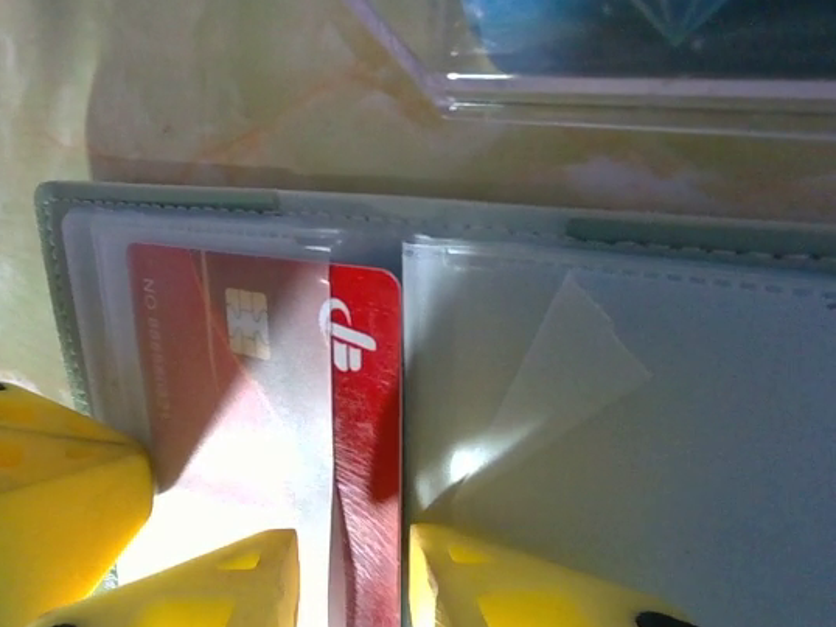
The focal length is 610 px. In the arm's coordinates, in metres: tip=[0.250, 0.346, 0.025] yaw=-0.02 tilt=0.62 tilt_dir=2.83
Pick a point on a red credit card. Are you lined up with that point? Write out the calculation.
Red credit card: pixel (361, 313)
Spot straight below the gripper: (364, 545)
Gap right in the picture ≈ 0.001 m
Gap up in the picture ≈ 0.038 m
Picture right, in the arm's axes = (cos(yaw), sin(yaw)) = (cos(-0.02), sin(-0.02)) = (1.000, -0.020)
Picture up, in the arm's axes = (-sin(yaw), cos(yaw)) = (0.020, 1.000)
Move = gap right × picture right + gap up × picture up = 0.001 × (1.000, -0.020) + 0.038 × (0.020, 1.000) = (0.002, 0.038) m
Goal = tip + move = (0.250, 0.346) + (0.002, 0.038) = (0.252, 0.384) m
Length of the move = √(0.002² + 0.038²) = 0.038 m
Lined up (within 0.02 m)? 0.038 ≥ 0.02, so no
